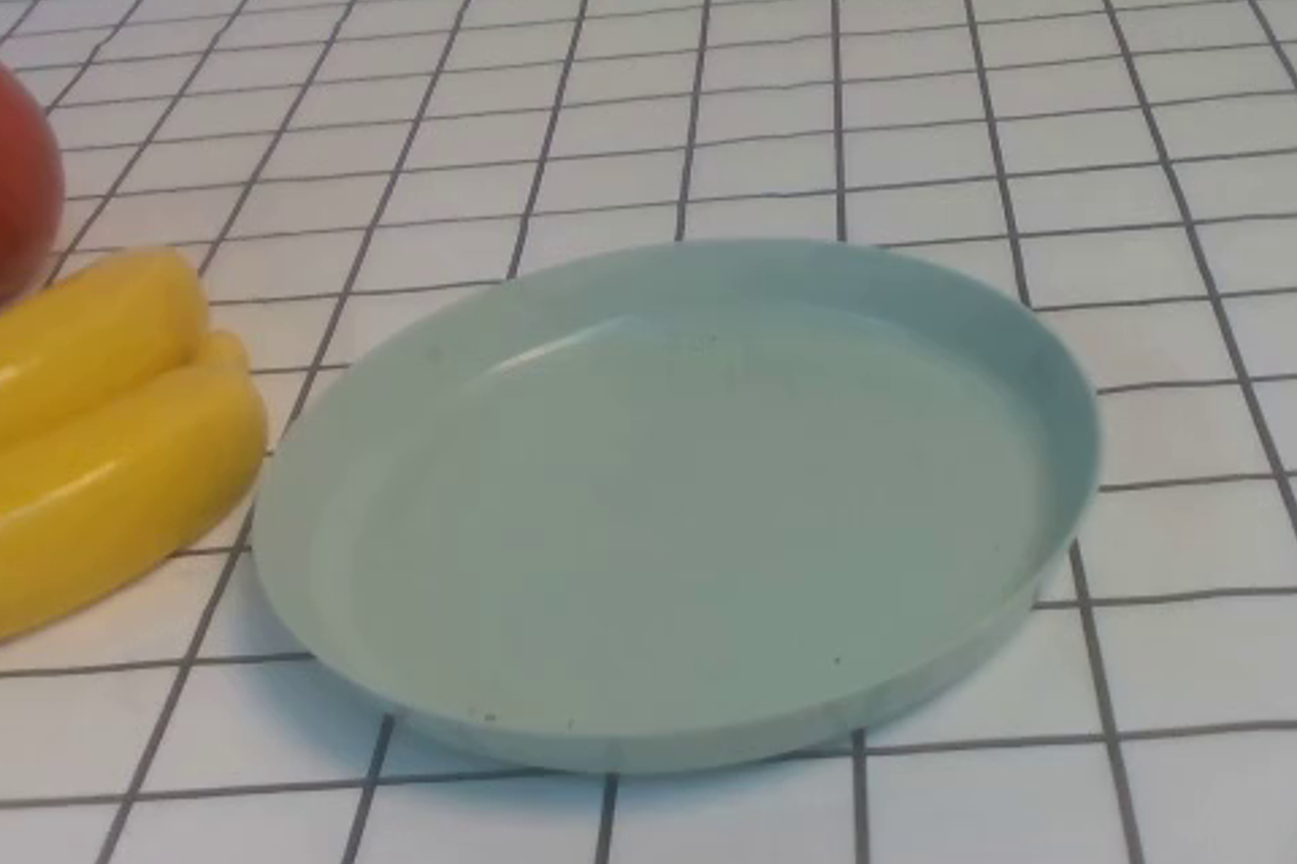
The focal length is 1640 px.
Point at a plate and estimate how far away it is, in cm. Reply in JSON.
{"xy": [662, 507], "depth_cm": 38.6}
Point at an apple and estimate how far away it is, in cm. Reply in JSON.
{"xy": [1, 174], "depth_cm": 42.0}
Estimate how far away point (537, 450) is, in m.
0.409
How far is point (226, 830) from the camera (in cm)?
32.3
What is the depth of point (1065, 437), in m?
0.379
